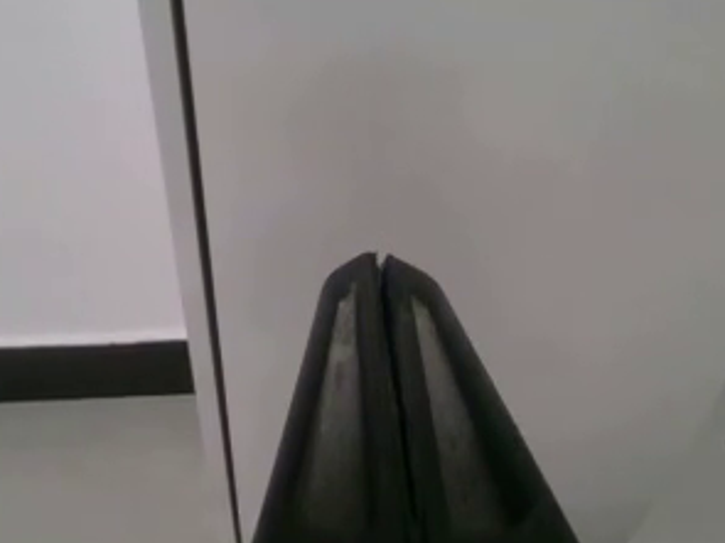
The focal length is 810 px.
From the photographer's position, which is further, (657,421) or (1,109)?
(1,109)

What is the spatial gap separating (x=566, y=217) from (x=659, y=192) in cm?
3.6

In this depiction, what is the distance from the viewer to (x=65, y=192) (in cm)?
64.1

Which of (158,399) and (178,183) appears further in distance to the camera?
(158,399)

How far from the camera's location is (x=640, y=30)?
0.872 feet

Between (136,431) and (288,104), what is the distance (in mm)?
594

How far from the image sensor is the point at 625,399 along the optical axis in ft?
1.366

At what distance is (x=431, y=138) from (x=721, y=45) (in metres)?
0.098

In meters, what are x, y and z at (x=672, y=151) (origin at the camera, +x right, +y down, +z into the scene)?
(0.112, -0.043, 0.303)

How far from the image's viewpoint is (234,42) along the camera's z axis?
0.796 feet

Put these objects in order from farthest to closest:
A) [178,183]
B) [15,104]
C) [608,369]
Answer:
1. [15,104]
2. [608,369]
3. [178,183]

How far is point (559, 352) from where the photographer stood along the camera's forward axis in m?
0.378

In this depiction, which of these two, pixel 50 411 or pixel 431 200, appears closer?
pixel 431 200

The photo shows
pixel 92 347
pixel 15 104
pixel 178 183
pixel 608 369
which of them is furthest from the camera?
pixel 92 347

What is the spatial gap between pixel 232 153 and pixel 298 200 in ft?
0.104

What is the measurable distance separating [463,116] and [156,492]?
0.576 m

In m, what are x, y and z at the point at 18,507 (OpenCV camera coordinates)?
(-0.319, 0.218, 0.716)

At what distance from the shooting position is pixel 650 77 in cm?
27.9

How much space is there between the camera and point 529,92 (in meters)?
0.275

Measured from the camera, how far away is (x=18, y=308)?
0.720 m

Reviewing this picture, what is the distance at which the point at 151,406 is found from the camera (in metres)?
0.800

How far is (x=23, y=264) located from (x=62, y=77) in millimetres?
191

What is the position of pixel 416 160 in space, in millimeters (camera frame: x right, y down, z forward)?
(18, -38, 286)
